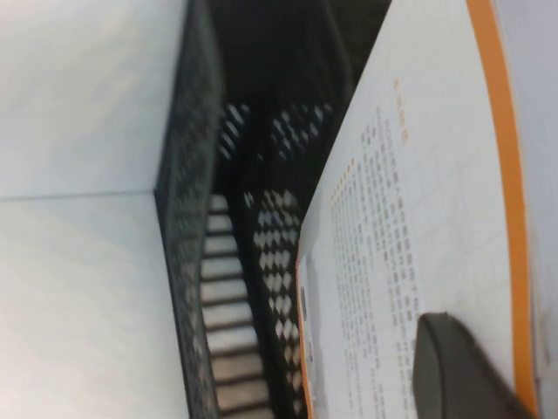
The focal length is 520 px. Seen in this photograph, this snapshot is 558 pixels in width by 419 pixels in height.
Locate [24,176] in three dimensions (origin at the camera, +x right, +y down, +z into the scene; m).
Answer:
(-0.215, -0.034, 0.455)

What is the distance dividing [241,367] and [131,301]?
0.428 ft

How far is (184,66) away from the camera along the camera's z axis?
1.232 ft

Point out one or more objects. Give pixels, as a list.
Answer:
- cover (410, 201)

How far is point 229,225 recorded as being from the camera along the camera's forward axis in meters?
0.579

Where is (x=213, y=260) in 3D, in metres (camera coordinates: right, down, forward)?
(-0.066, 0.046, 0.555)

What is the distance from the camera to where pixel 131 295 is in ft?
1.755

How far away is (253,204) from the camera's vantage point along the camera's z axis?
52.9 centimetres

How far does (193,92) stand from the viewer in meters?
0.363

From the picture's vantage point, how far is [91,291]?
0.525 metres

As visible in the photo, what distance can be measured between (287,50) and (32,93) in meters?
0.184

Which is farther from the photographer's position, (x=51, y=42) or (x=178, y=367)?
(x=178, y=367)

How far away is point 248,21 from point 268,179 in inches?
6.43

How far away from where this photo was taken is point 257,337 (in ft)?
1.724

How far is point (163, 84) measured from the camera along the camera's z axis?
40.3cm

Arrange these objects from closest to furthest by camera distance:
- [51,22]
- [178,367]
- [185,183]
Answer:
[51,22] → [185,183] → [178,367]

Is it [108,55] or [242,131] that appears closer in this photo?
[108,55]

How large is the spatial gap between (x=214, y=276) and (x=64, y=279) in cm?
14.6
